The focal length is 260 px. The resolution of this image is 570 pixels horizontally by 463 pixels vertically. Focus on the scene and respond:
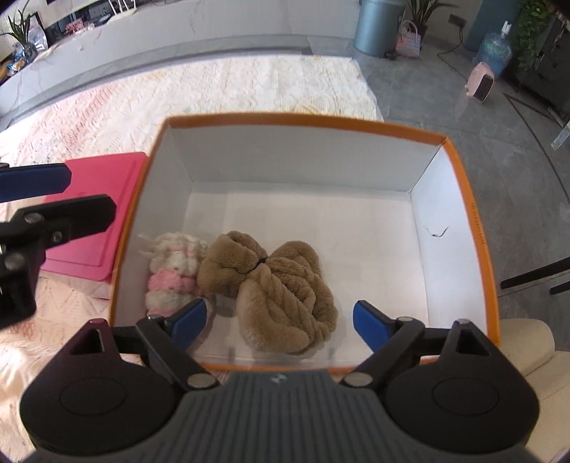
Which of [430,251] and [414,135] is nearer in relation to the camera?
[414,135]

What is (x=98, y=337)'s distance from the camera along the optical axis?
70 mm

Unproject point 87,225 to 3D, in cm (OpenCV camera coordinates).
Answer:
(-9.2, -0.7, 10.2)

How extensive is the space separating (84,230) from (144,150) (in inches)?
12.09

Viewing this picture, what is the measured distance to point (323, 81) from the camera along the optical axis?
1.406 feet

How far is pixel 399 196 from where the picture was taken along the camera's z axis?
0.322 meters

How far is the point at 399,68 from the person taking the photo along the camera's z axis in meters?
1.190

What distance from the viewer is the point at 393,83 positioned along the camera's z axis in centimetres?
111.7

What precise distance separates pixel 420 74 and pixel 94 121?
161.1cm

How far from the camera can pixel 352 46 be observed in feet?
4.115

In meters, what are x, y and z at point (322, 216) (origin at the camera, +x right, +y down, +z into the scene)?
(0.048, -0.029, 0.312)

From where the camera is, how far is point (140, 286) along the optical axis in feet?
0.659

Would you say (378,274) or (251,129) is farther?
(378,274)

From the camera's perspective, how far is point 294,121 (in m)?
0.229

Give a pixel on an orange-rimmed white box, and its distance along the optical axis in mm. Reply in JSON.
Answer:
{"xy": [474, 228], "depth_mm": 191}

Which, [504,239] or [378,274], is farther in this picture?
[504,239]

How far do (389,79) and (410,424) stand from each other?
149.8 cm

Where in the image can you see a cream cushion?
(527, 342)

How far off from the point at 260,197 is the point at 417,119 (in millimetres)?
1061
